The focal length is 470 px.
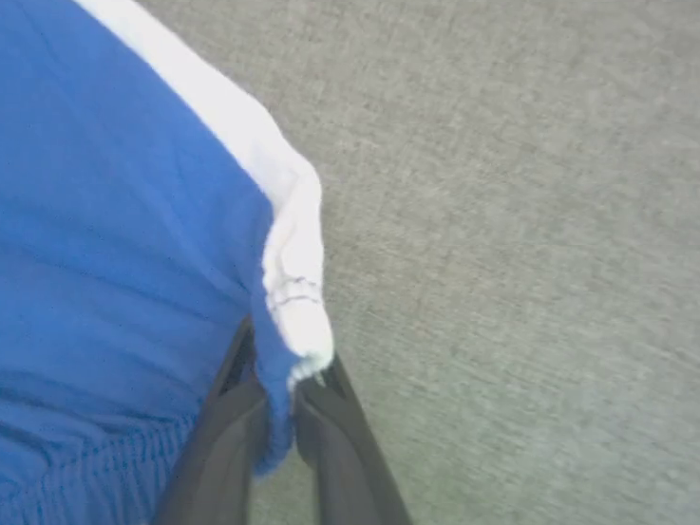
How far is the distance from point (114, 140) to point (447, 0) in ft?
0.314

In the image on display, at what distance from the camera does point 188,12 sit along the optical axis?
123mm

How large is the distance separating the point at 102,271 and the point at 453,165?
0.303 feet

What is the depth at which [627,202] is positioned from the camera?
0.424ft

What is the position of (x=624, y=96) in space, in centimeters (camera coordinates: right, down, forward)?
(6.9, -4.2, 13.4)

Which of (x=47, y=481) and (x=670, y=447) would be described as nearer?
(x=47, y=481)

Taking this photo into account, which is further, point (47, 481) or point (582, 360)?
point (582, 360)

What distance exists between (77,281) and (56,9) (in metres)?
0.076

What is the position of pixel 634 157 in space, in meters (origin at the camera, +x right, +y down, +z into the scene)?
(0.071, -0.026, 0.132)

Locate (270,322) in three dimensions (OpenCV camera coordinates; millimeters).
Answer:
(-15, 12, 91)

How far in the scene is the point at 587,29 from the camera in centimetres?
13.6

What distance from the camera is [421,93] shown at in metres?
0.127

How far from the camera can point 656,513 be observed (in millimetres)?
119

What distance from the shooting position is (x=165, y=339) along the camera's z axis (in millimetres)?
109

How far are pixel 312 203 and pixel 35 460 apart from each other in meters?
0.092

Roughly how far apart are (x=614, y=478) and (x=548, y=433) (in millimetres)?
18

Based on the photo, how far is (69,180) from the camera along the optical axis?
0.112 m

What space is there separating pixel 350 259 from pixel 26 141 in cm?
9.1

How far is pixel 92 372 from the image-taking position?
0.106 metres

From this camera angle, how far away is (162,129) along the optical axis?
0.117 meters
